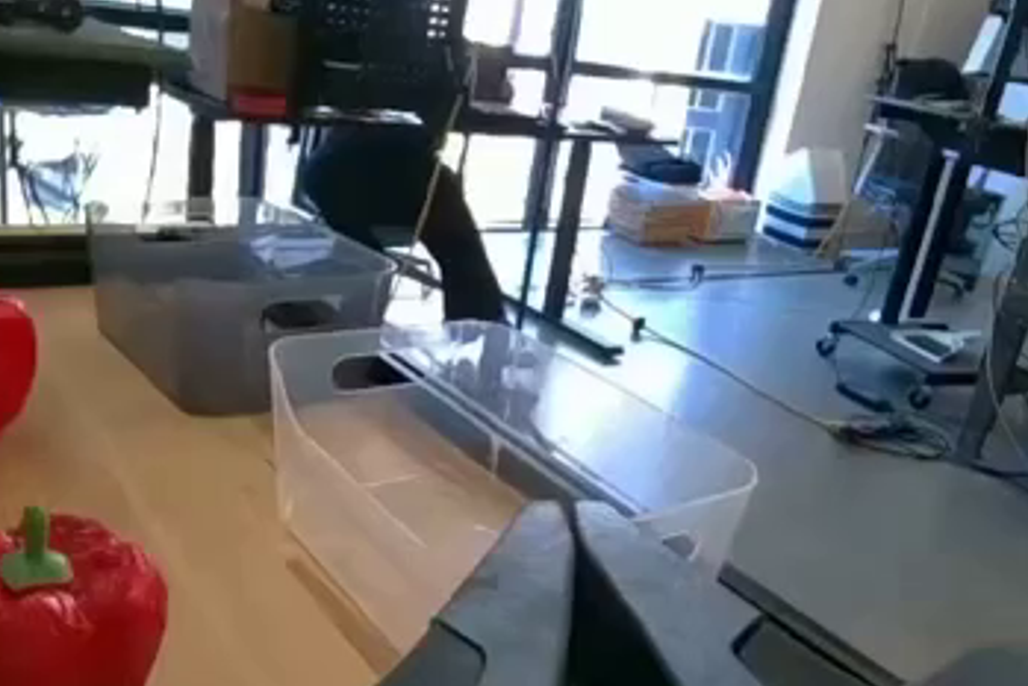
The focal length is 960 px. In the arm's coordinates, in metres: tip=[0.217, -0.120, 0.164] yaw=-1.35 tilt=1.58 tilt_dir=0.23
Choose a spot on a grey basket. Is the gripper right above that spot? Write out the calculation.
Grey basket: at (222, 290)
Where the gripper would land: below the image
Offset right in the image ~ -0.143 m
Offset up in the image ~ 0.397 m
Image right, in the arm's axes = (cos(yaw), sin(yaw)) = (cos(-1.35), sin(-1.35)) = (0.219, -0.976)
Image up, in the arm's axes = (-sin(yaw), cos(yaw)) = (0.976, 0.219)
Move = offset right * image right + offset up * image up = -0.143 * (0.219, -0.976) + 0.397 * (0.976, 0.219) = (0.356, 0.227) m
Goal = tip + move = (0.217, -0.120) + (0.356, 0.227) = (0.573, 0.107) m
Distance to move = sqrt(0.356**2 + 0.227**2) = 0.422 m
Lined up (within 0.02 m)? 0.422 >= 0.02, so no
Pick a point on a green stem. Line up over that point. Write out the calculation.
Green stem: at (33, 566)
Where the gripper would land: below the image
Offset right in the image ~ -0.127 m
Offset up in the image ~ 0.142 m
Image right, in the arm's axes = (cos(yaw), sin(yaw)) = (cos(-1.35), sin(-1.35)) = (0.219, -0.976)
Image up, in the arm's axes = (-sin(yaw), cos(yaw)) = (0.976, 0.219)
Move = offset right * image right + offset up * image up = -0.127 * (0.219, -0.976) + 0.142 * (0.976, 0.219) = (0.111, 0.155) m
Goal = tip + move = (0.217, -0.120) + (0.111, 0.155) = (0.328, 0.035) m
Distance to move = sqrt(0.111**2 + 0.155**2) = 0.191 m
Lined up already (within 0.02 m)? 0.191 >= 0.02, so no
